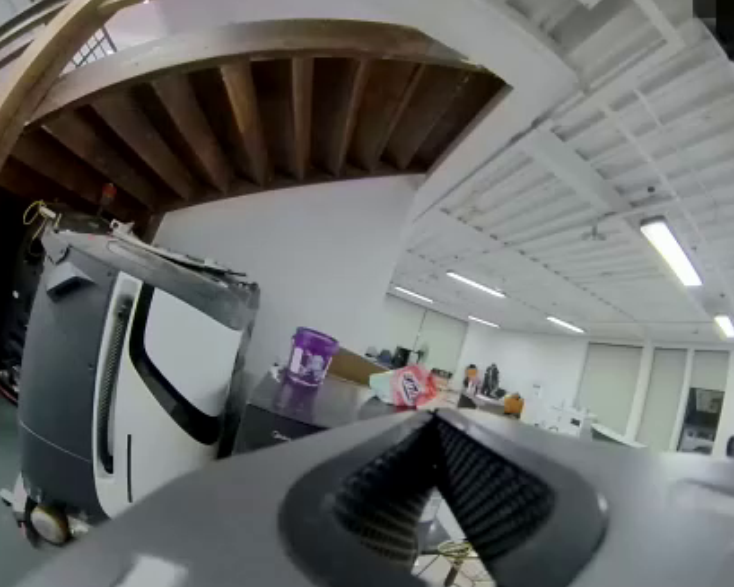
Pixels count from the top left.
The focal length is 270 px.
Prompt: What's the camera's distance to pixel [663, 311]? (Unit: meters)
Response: 2.593

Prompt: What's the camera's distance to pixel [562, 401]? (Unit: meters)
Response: 5.035

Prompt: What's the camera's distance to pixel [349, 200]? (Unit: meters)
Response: 2.085

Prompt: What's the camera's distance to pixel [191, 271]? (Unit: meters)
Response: 0.809

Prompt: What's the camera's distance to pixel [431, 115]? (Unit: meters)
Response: 1.394

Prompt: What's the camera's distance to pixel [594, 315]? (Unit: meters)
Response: 3.817

